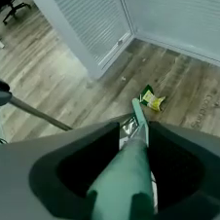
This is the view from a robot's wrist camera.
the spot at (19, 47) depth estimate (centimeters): 169.7
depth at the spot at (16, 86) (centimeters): 135.8
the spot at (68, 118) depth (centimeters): 100.6
